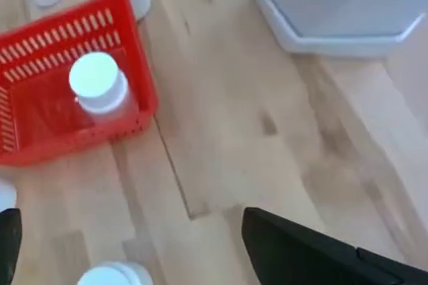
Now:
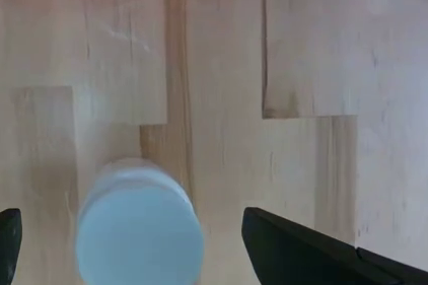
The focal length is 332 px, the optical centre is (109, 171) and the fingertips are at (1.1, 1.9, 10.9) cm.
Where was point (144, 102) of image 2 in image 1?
[121, 228]
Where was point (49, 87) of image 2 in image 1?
[69, 233]
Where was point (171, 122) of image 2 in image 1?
[138, 235]
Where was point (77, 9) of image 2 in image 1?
[76, 188]
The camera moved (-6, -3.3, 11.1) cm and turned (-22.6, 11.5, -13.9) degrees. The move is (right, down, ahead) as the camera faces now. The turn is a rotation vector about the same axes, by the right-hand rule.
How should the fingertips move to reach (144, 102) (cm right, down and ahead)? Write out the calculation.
Match in image 1: (121, 228)
Lens distortion: small
With the camera's turn undone = (121, 228) rotated by (22.6, -11.5, 13.9) degrees = (55, 89)
Parallax in x = 55 - 144 = -89 px
Pixels from centre = 55 - 109 = -54 px
Depth = (focal length × move right - pixels from centre × move ahead) / parallax = (332 × (-6) - (-54) × 11.1) / (-89) = (-1992 - (-599.4)) / (-89) = -1392.6 / (-89) = 15.6 cm
Right of the camera = (x - centre x) × depth / focal length = (144 - 109) × 15.6 / 332 = 1.6 cm
Down from the camera = (y - centre y) × depth / focal length = (102 - 171) × 15.6 / 332 = -3.2 cm
Offset = (right, down, depth) - fingertips = (1.6, -3.2, 15.6) - (1.1, 1.9, 10.9) = (0.5, -5.1, 4.7) cm
Would closing now pinch that exact spot? no
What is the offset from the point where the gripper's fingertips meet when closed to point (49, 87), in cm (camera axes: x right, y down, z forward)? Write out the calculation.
Match in image 1: (69, 233)
Lens distortion: small
With the camera's turn undone = (69, 233) rotated by (22.6, -11.5, 13.9) degrees = (-1, 80)
Parallax in x = -1 - 49 = -50 px
Pixels from centre = -1 - 109 = -110 px
Depth = (focal length × move right - pixels from centre × move ahead) / parallax = (332 × (-6) - (-110) × 11.1) / (-50) = (-1992 - (-1221)) / (-50) = -771 / (-50) = 15.4 cm
Right of the camera = (x - centre x) × depth / focal length = (49 - 109) × 15.4 / 332 = -2.8 cm
Down from the camera = (y - centre y) × depth / focal length = (87 - 171) × 15.4 / 332 = -3.9 cm
Offset = (right, down, depth) - fingertips = (-2.8, -3.9, 15.4) - (1.1, 1.9, 10.9) = (-3.9, -5.8, 4.5) cm
Would closing now pinch that exact spot? no
